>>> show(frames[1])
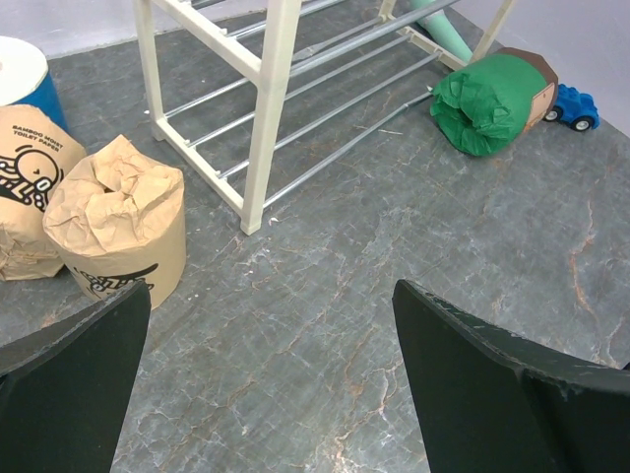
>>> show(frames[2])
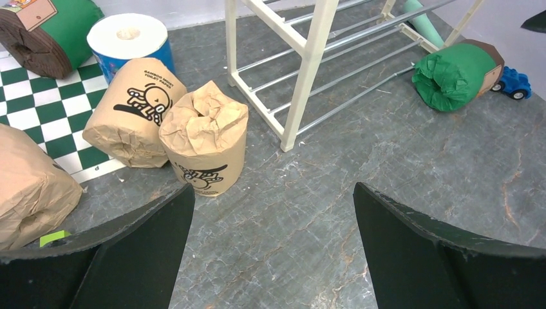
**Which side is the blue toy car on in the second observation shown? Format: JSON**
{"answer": "right"}

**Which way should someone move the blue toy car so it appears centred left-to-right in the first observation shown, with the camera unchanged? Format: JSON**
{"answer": "left"}

